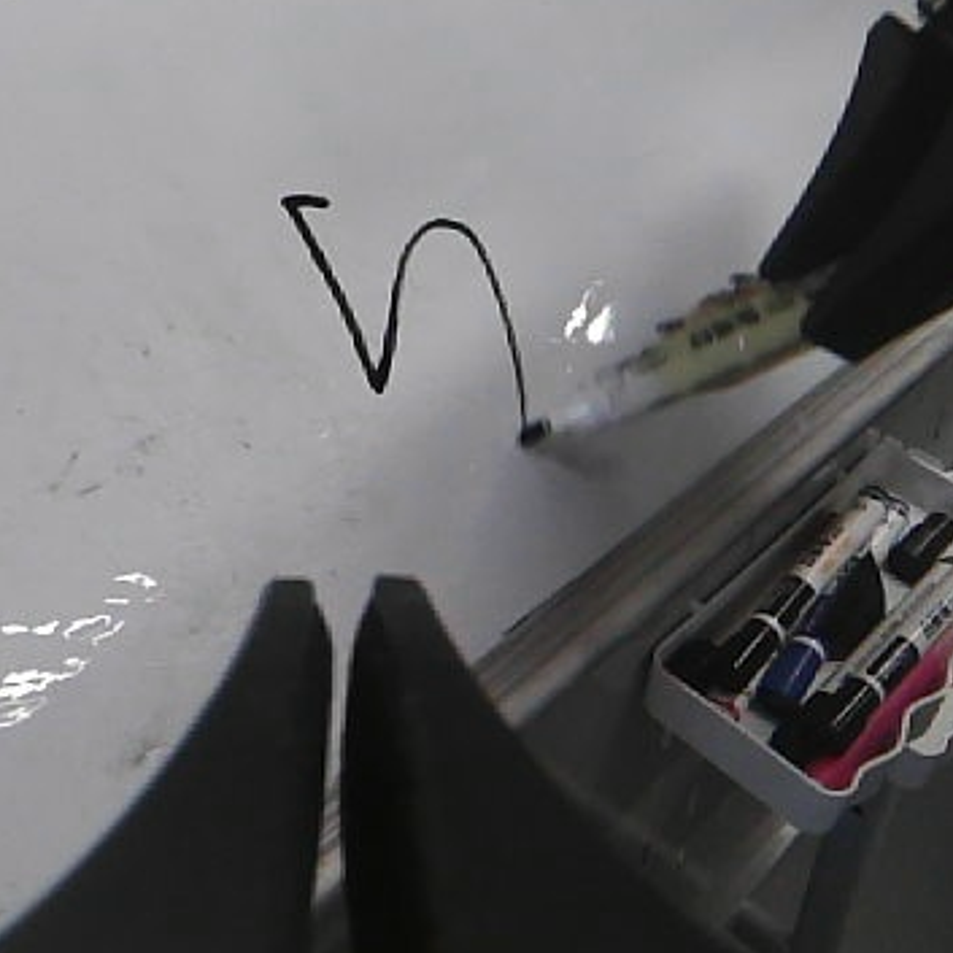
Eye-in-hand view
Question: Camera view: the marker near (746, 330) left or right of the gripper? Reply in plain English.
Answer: For alignment with the marker near (746, 330), the direction of travel is right.

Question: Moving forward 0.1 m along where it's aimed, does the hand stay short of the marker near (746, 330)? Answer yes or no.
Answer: Yes.

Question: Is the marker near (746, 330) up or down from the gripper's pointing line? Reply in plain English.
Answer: For pointing at the marker near (746, 330), the required vertical shift in the end effector's frame is down.

